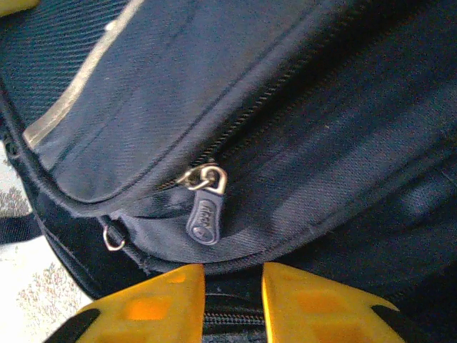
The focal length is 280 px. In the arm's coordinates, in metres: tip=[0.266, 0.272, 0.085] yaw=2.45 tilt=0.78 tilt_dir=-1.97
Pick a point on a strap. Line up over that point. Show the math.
Strap: at (19, 229)
Spot straight below the gripper: (240, 275)
Gap right in the image ~ -0.189 m
Gap up in the image ~ 0.029 m
Image right, in the arm's axes = (cos(yaw), sin(yaw)) = (cos(2.45), sin(2.45)) = (-0.770, 0.638)
Image up, in the arm's axes = (-sin(yaw), cos(yaw)) = (-0.638, -0.770)
Move = gap right * image right + gap up * image up = -0.189 * (-0.770, 0.638) + 0.029 * (-0.638, -0.770) = (0.127, -0.143) m
Target = tip + move = (0.266, 0.272) + (0.127, -0.143) = (0.393, 0.129) m
Distance to move = sqrt(0.127**2 + (-0.143)**2) = 0.191 m
Lined up before moving (within 0.02 m)? 0.191 >= 0.02, so no
